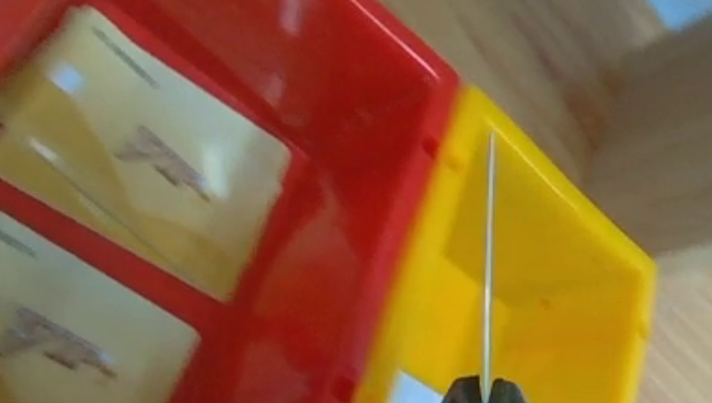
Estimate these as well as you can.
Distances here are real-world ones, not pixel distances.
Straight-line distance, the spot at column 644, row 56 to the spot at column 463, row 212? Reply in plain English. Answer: Roughly 24.7 centimeters in a straight line.
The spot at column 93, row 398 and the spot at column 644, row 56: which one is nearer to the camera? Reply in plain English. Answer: the spot at column 93, row 398
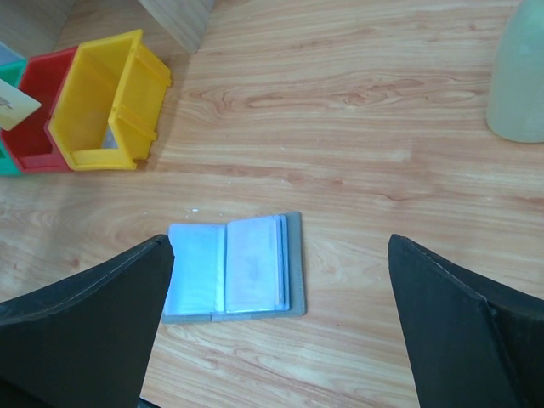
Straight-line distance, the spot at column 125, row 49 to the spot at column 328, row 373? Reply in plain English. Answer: Roughly 47.9 centimeters in a straight line.
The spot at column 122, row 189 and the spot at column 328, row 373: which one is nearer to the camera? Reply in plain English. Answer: the spot at column 328, row 373
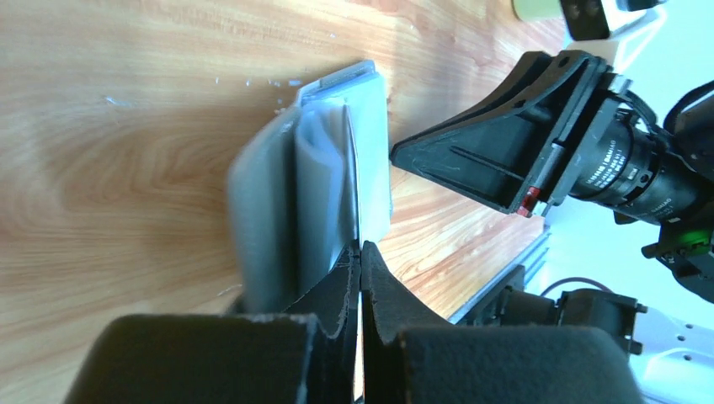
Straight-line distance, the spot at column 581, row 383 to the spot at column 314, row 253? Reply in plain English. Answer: Roughly 10.1 centimeters in a straight line.
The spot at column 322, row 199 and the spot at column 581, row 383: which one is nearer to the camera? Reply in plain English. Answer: the spot at column 581, row 383
